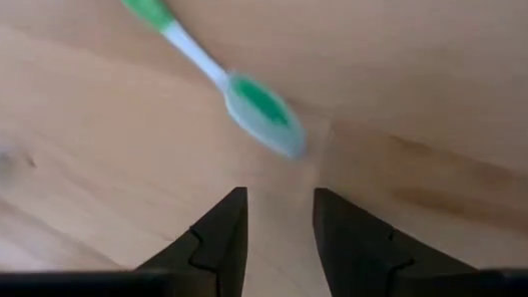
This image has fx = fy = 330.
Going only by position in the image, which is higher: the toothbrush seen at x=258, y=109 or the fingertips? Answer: the toothbrush seen at x=258, y=109
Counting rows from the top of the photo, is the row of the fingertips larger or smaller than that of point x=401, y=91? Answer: larger
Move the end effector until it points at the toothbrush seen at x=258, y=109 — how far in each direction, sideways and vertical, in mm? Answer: left: 9 mm and up: 29 mm
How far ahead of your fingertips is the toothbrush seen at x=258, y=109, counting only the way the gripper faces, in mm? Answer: ~9 mm
